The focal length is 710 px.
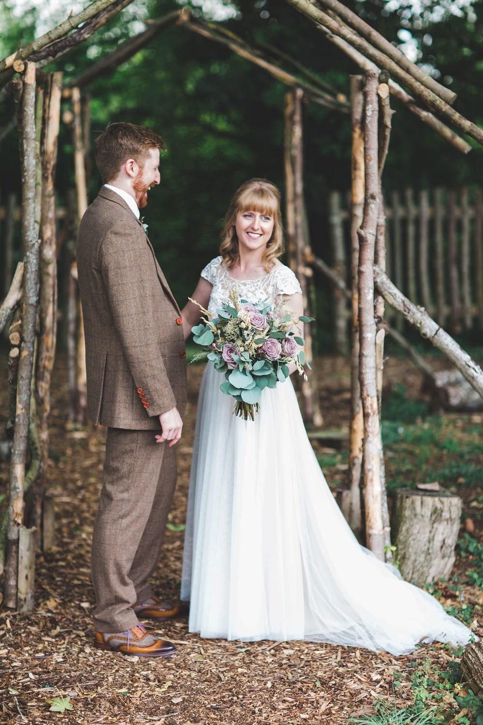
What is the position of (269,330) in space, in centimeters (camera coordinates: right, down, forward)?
(12, -14, 312)

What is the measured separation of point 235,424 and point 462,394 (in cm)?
444

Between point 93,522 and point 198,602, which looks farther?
point 93,522

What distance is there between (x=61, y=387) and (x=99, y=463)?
2.80m

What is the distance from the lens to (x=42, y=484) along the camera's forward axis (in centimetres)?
414

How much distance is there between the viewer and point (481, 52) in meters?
8.11

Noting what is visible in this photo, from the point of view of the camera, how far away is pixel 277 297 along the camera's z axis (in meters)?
3.41

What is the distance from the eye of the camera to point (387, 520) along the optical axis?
12.5 ft

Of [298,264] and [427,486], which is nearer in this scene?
[427,486]

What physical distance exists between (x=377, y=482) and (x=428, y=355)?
6.27m

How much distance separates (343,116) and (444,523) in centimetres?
683

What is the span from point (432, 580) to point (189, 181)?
9.74 meters

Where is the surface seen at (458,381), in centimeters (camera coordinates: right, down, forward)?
(220, 19, 725)

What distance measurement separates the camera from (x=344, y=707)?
2768 mm

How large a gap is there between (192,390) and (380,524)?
16.1 ft

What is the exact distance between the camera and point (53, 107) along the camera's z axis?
4.02 m

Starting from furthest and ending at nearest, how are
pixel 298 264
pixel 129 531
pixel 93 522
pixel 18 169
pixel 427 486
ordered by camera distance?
pixel 18 169 → pixel 298 264 → pixel 93 522 → pixel 427 486 → pixel 129 531

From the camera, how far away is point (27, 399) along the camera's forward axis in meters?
3.71

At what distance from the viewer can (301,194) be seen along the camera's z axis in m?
6.52

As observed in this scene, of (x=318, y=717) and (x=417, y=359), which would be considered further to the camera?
(x=417, y=359)

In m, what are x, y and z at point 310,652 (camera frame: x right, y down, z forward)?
(0.31, 1.31, 3.23)

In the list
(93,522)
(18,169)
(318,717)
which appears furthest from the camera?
(18,169)

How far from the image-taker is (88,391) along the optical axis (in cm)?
329
